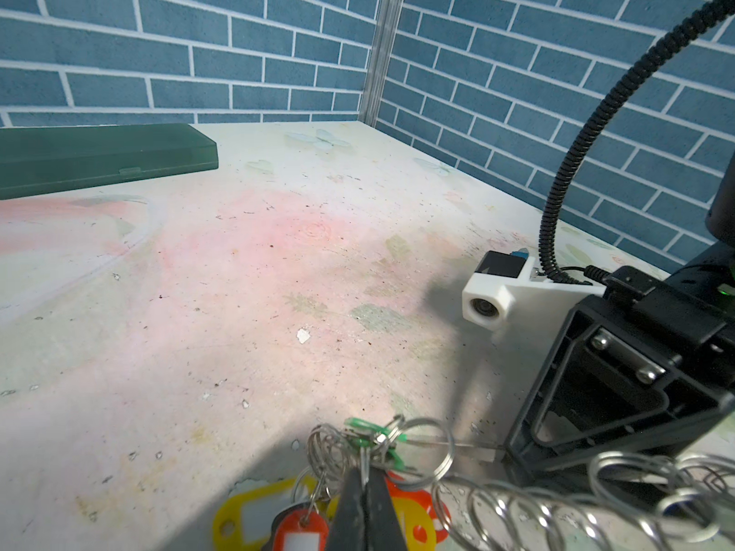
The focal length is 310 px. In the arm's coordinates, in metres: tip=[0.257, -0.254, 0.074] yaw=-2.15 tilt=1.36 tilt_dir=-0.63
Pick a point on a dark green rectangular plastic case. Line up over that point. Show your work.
Dark green rectangular plastic case: pixel (22, 161)
Where the gripper would land: (321, 550)
Offset right in the image ≈ -0.264 m
Offset up in the image ≈ 0.221 m
Image right, in the arm's axes = (cos(yaw), sin(yaw)) = (cos(-2.15), sin(-2.15)) = (-0.547, -0.837)
Image up, in the arm's axes = (-sin(yaw), cos(yaw)) = (0.837, -0.547)
Move = offset right × image right + offset up × image up = -0.264 × (-0.547, -0.837) + 0.221 × (0.837, -0.547) = (0.329, 0.100) m
Goal = tip + move = (0.257, -0.254) + (0.329, 0.100) = (0.586, -0.154) m
Length of the move = √(0.329² + 0.100²) = 0.344 m
Already lined up (within 0.02 m)? 0.344 ≥ 0.02, so no
